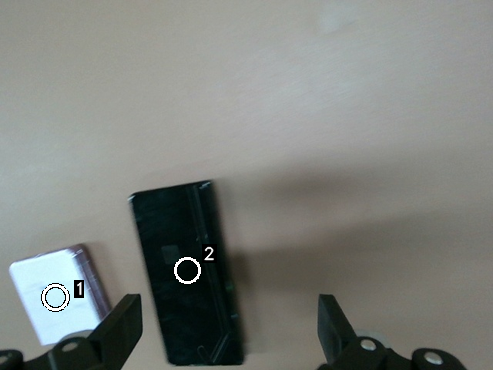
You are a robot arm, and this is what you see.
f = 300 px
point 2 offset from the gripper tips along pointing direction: 3.1 inches
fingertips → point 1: 7.8 inches
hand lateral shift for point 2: left: 1.6 inches
